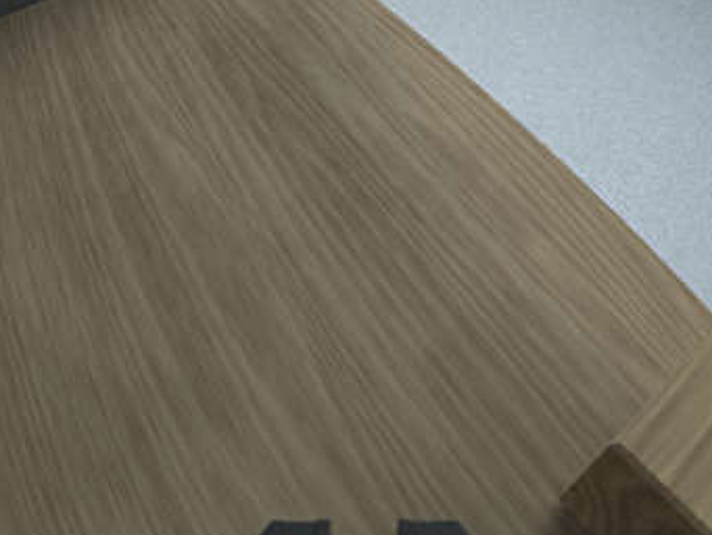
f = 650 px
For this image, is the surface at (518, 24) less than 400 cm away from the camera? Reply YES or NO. YES.
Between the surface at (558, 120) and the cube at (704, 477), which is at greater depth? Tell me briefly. Looks like the surface at (558, 120).
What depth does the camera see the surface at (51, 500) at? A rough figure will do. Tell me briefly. I'd estimate 14 cm.
